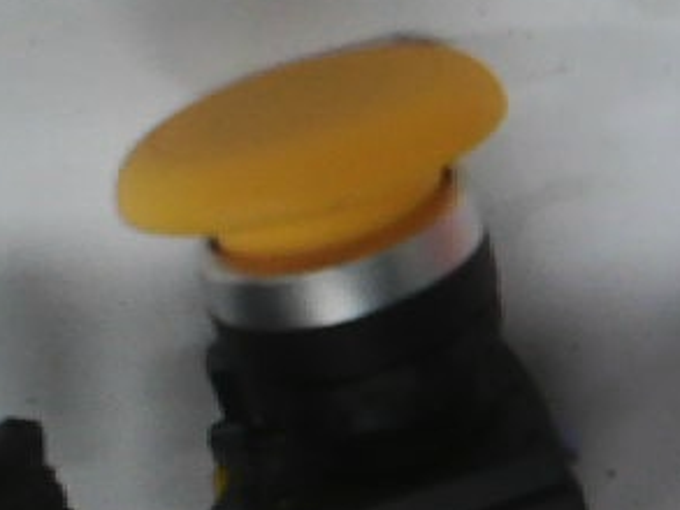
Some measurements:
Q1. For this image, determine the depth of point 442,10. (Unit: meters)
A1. 0.124

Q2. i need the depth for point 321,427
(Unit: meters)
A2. 0.109

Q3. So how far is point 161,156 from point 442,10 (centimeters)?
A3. 3.7

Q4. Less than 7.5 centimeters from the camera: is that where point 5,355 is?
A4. no

